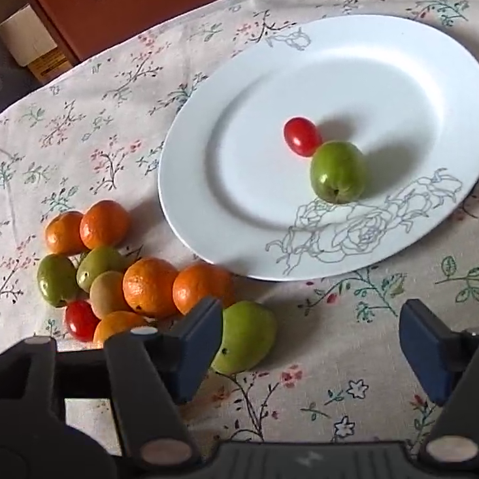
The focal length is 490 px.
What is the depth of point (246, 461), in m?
0.055
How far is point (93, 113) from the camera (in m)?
0.395
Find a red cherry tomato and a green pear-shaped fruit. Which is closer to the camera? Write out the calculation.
Red cherry tomato: at (302, 134), depth ≈ 27.1 cm
Green pear-shaped fruit: at (247, 334), depth ≈ 20.5 cm
Comparison: 20.5 < 27.1
Closer: green pear-shaped fruit
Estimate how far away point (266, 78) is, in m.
0.332
